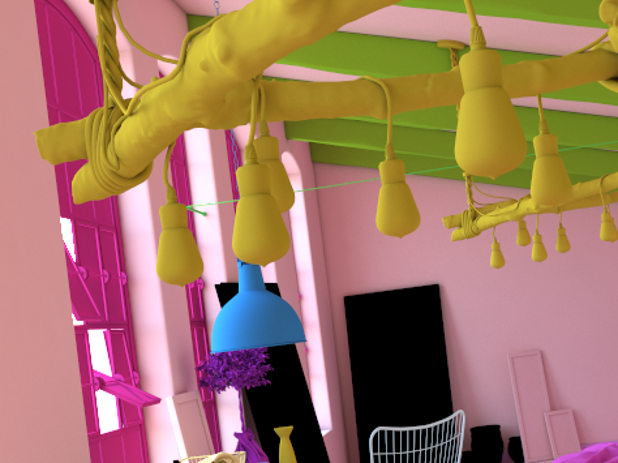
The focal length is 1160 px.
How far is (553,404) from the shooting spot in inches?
528

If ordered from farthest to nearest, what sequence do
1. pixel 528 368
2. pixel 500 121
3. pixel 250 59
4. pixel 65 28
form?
pixel 528 368, pixel 65 28, pixel 250 59, pixel 500 121

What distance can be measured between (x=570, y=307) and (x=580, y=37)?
6.50m

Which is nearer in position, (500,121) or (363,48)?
(500,121)

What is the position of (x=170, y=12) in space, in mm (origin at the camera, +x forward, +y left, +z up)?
(8018, 930, 1464)

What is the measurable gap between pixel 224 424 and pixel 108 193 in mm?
5995

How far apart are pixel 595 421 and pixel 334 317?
10.9ft

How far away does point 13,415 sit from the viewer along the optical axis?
452 centimetres

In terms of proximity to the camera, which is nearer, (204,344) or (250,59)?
(250,59)

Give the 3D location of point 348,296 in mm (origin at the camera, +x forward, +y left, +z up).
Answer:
(13822, -477, -781)

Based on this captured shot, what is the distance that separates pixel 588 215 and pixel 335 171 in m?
3.05

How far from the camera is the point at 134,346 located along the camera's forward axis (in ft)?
22.4

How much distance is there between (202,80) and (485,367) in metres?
11.9

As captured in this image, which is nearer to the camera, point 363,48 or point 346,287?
point 363,48

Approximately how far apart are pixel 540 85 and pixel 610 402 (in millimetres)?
11211

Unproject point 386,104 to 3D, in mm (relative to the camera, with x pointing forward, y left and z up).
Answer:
(2670, -178, 286)

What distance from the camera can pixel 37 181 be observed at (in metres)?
5.15

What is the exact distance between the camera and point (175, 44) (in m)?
8.03

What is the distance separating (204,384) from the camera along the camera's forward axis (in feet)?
23.2

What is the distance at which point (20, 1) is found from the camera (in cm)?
529

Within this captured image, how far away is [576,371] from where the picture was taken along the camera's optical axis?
13.4 meters

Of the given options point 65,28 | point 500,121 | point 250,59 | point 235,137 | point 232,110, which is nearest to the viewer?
point 500,121

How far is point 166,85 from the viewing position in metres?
2.20
